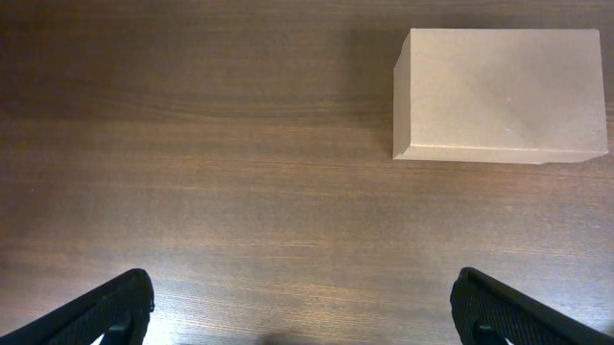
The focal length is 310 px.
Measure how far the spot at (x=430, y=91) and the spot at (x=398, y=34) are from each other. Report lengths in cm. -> 17 centimeters.
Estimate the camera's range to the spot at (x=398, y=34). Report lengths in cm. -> 46 centimeters.
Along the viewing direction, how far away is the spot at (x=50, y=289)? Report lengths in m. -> 0.44 meters.
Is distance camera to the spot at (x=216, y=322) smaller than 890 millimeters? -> Yes.
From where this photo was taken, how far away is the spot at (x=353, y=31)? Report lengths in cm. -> 46 centimeters.
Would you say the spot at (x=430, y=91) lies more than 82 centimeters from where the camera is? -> No.
